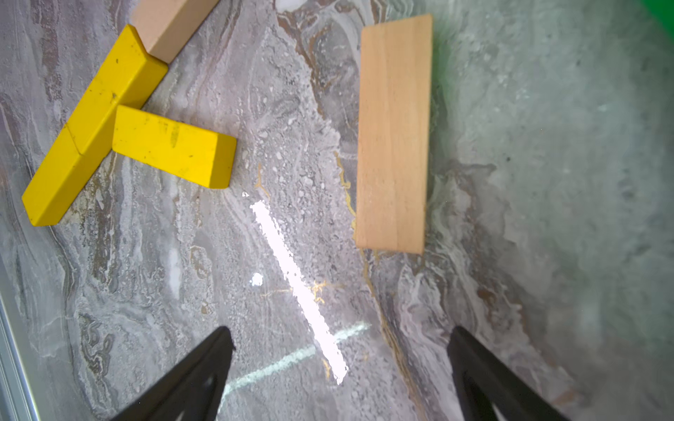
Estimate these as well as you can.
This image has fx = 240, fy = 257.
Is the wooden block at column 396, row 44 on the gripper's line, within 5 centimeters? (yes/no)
No
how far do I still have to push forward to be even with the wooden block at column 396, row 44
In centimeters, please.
5.2
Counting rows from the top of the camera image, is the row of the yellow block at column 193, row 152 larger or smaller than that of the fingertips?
Smaller
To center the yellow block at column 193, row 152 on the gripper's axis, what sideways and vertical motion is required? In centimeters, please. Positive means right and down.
-8.4, -5.3
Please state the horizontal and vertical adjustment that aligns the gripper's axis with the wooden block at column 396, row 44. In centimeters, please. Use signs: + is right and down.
2.4, -10.0
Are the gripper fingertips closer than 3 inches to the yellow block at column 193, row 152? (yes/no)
No
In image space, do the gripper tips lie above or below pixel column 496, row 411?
Above
